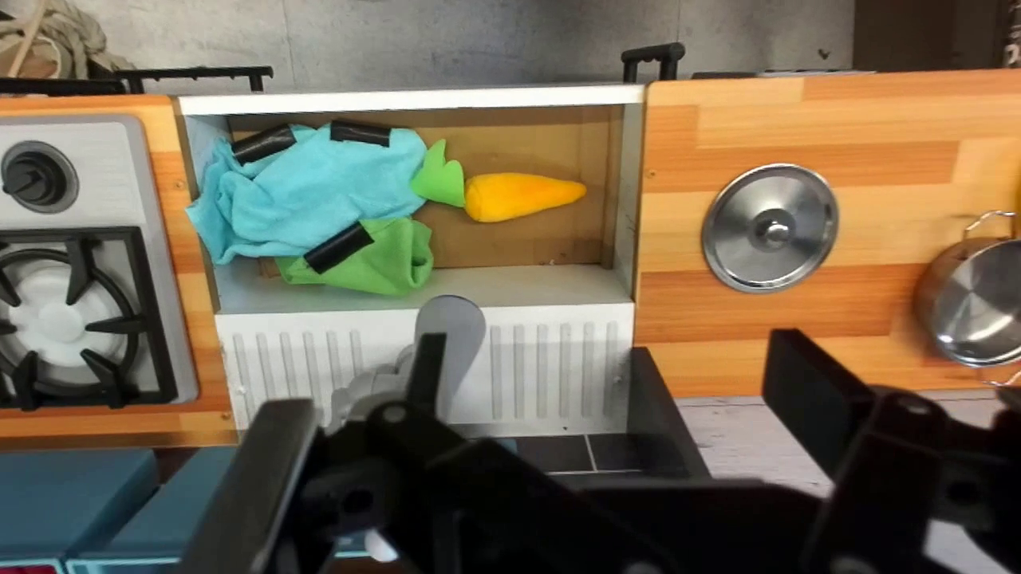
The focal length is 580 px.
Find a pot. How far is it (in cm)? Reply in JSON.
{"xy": [985, 304], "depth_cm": 44.3}
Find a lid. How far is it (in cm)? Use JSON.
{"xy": [769, 230], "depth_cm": 43.8}
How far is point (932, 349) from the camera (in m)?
0.478
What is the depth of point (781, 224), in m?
0.437
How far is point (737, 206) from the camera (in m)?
0.432
